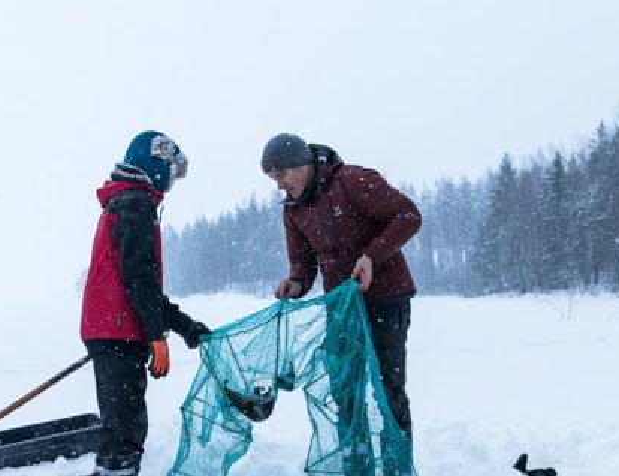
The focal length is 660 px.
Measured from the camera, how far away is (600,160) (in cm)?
4729

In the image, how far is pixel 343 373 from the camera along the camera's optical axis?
10.7 feet

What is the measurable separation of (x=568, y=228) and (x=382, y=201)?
44.1m

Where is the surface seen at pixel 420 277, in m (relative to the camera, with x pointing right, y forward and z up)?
(11.75, 70.82, -4.24)

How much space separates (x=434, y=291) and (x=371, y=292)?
66.4 metres

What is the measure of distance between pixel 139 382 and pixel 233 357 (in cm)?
57

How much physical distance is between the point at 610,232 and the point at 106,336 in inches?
1770

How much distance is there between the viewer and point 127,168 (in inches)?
124

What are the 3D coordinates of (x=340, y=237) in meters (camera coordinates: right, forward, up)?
(0.17, 3.78, 0.00)

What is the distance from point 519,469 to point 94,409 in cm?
520

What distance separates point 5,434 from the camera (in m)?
4.61

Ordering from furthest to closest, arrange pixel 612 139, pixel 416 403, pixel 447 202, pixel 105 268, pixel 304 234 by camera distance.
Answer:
1. pixel 447 202
2. pixel 612 139
3. pixel 416 403
4. pixel 304 234
5. pixel 105 268

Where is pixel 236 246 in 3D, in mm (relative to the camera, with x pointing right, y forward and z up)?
(-7737, 69716, -878)

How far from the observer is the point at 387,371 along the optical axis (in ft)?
11.7

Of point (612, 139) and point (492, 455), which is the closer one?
point (492, 455)

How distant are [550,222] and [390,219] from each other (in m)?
44.4

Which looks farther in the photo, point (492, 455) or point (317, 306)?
point (492, 455)

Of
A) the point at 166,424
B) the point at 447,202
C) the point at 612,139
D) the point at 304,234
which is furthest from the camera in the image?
the point at 447,202

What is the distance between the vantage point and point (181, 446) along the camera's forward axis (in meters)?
3.56

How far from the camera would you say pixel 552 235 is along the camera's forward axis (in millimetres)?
45399

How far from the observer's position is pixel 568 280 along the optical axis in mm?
45035

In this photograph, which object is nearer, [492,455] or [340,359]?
[340,359]

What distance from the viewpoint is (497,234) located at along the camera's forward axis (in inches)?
2050
